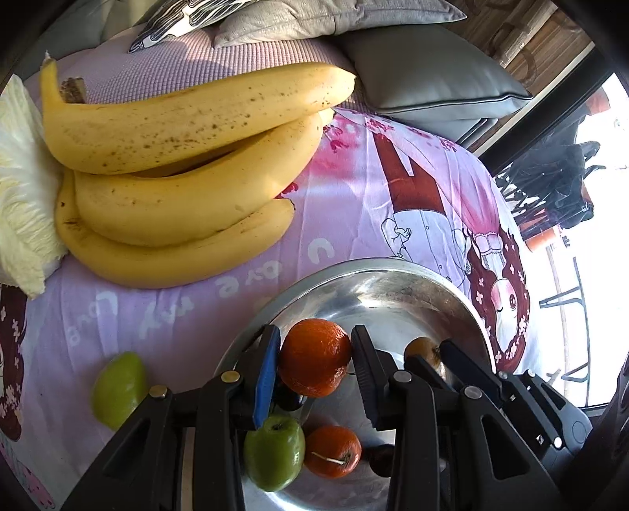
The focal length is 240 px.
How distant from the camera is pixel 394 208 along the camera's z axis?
213 millimetres

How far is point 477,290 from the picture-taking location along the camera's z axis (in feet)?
0.69

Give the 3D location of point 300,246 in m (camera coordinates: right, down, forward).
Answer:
(-0.009, -0.018, 0.174)

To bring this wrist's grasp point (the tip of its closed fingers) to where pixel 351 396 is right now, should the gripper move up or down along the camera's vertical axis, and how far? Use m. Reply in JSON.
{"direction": "down", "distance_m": 0.053}

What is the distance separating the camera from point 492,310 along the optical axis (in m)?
0.21

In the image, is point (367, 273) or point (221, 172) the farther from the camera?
point (367, 273)

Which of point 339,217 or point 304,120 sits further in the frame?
point 339,217

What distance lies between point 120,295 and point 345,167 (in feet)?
0.70

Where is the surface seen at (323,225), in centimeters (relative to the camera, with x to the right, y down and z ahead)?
(0.8, -3.5, 18.5)

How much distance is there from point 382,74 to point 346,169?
0.680 ft

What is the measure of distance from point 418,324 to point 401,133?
0.791ft

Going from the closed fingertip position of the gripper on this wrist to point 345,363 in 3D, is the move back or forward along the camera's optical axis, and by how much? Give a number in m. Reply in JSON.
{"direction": "back", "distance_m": 0.025}

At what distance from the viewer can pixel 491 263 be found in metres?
0.23

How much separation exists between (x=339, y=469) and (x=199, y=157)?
191 millimetres

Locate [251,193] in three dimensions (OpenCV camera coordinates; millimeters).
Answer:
(-32, -40, 117)

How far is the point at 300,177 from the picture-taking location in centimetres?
19.4

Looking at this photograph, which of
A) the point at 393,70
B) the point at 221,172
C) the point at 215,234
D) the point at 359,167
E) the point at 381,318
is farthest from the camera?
the point at 393,70

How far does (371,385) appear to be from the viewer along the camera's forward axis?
3.03 inches

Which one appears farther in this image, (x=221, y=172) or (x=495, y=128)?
(x=495, y=128)

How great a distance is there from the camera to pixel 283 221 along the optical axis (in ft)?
0.53

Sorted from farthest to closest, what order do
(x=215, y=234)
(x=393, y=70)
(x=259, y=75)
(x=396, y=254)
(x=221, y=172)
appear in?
(x=393, y=70), (x=396, y=254), (x=215, y=234), (x=221, y=172), (x=259, y=75)

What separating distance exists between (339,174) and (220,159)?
0.12m

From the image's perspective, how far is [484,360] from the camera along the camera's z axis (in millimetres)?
159

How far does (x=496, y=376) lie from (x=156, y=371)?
0.21 meters

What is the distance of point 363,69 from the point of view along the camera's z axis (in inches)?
10.66

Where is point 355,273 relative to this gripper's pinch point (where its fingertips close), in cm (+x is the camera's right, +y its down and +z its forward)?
(2.6, -3.3, 1.1)

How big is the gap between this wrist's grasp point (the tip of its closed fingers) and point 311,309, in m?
0.02
